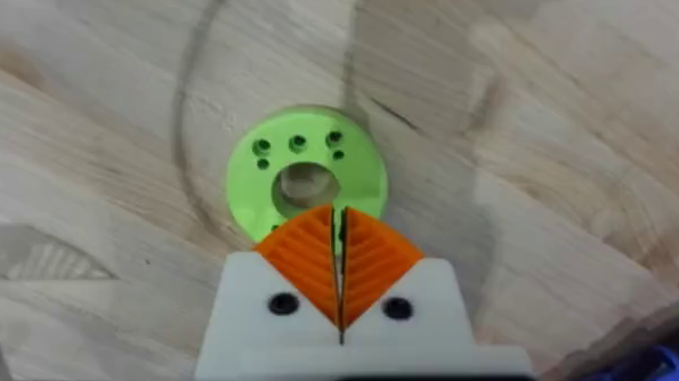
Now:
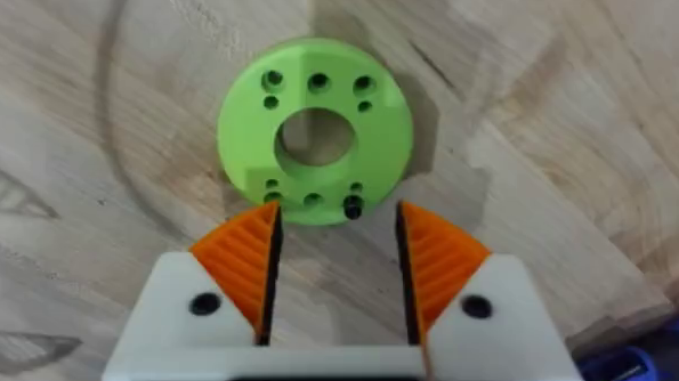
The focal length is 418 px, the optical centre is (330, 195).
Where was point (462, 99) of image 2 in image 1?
[428, 137]
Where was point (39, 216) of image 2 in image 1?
[102, 278]
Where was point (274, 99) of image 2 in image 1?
[265, 161]
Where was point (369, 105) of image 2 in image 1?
[342, 153]
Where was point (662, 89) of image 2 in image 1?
[608, 100]
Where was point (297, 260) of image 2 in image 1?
hidden
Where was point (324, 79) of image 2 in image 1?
[303, 139]
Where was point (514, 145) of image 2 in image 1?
[484, 168]
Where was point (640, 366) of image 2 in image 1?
[666, 365]
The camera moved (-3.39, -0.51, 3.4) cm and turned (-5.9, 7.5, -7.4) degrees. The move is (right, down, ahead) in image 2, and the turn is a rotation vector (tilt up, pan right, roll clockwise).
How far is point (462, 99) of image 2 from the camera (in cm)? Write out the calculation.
Match in image 1: (428, 137)
Lens distortion: small
With the camera's turn undone = (428, 137) rotated by (5.9, -7.5, 7.4) degrees = (382, 104)
Shift in x = 382 - 462 = -80 px
Pixels from centre = 382 - 330 = 52 px
Depth = (focal length * move right - pixels from centre * move ahead) / shift = (418 * (-3.39) - 52 * 3.4) / (-80) = (-1417.02 - 176.8) / (-80) = -1593.82 / (-80) = 19.9 cm
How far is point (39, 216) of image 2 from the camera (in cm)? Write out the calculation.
Match in image 1: (102, 278)
Lens distortion: small
With the camera's turn undone = (102, 278) rotated by (5.9, -7.5, 7.4) degrees = (22, 204)
Shift in x = 22 - 39 = -17 px
Pixels from centre = 22 - 330 = -308 px
Depth = (focal length * move right - pixels from centre * move ahead) / shift = (418 * (-3.39) - (-308) * 3.4) / (-17) = (-1417.02 - (-1047.2)) / (-17) = -369.82 / (-17) = 21.8 cm
